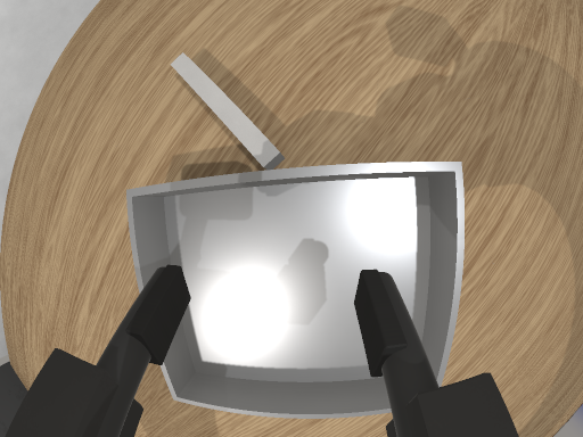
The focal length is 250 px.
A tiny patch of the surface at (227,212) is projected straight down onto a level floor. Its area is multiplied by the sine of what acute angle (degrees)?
90

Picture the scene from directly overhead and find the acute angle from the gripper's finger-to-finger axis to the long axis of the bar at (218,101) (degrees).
48

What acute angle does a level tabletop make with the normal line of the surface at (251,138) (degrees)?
90

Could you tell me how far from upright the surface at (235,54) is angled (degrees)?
90

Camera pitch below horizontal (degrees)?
82

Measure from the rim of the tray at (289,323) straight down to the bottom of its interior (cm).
4

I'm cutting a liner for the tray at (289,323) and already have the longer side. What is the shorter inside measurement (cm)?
16

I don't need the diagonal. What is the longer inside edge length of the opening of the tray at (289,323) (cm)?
20

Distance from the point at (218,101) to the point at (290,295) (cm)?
14

